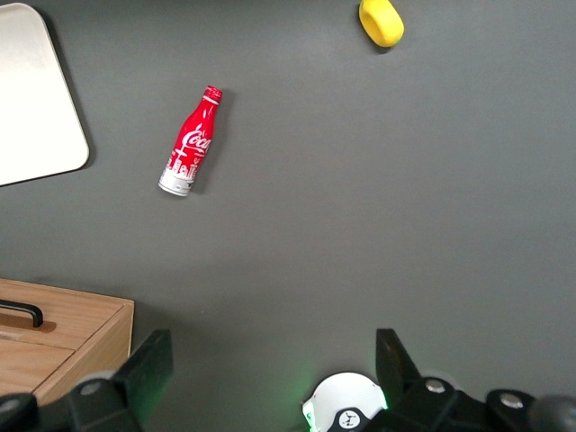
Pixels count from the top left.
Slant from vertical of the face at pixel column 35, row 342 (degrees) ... 0 deg
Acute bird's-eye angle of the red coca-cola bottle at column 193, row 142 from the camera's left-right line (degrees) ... 63 deg
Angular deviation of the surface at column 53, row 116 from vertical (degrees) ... 89 deg
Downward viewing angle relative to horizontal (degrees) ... 76 deg
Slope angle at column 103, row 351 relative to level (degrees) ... 90 deg
